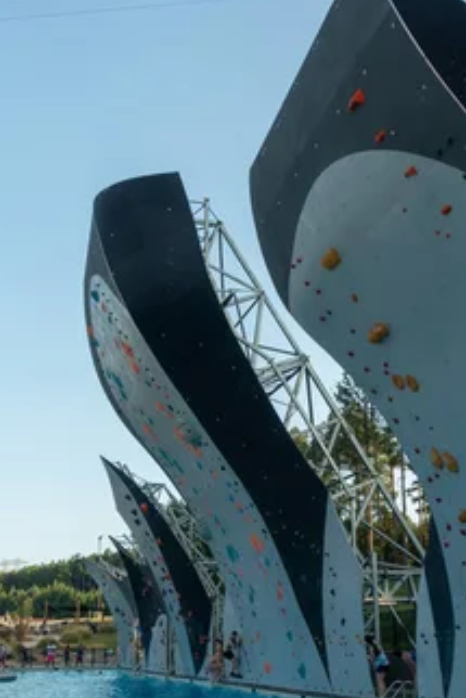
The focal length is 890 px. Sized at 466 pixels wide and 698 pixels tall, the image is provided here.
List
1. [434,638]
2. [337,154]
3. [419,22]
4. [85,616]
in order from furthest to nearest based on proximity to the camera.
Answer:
[85,616] > [434,638] > [337,154] > [419,22]

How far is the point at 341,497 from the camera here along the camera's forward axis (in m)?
19.2

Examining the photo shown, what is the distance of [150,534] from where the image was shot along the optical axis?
95.8 feet

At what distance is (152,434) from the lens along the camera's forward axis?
73.5ft

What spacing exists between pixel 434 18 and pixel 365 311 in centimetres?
389

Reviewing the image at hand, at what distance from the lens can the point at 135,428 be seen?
23.5 meters

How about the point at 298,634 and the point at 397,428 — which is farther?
the point at 298,634

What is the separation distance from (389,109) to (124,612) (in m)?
31.3

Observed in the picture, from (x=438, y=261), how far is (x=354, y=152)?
1677mm

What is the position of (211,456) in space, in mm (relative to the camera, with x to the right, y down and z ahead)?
(-484, 2398, 19770)

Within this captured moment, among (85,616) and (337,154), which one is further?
(85,616)

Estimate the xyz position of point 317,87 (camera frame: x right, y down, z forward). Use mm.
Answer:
(1037, -3145, 11314)

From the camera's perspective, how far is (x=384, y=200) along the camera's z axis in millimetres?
11028

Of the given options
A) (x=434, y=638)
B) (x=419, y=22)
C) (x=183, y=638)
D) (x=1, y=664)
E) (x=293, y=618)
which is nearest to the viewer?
(x=419, y=22)

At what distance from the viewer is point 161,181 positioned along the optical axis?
18075 mm

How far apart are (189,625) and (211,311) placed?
14.3 meters

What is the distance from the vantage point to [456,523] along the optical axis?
41.2 ft

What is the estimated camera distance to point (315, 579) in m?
18.2

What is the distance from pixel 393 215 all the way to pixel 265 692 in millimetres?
14096

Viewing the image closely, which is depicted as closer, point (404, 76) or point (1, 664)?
point (404, 76)

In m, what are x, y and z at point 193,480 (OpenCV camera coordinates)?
(-0.95, 3.19, 21.48)

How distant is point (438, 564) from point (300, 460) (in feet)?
16.6

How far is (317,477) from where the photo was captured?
1786 cm
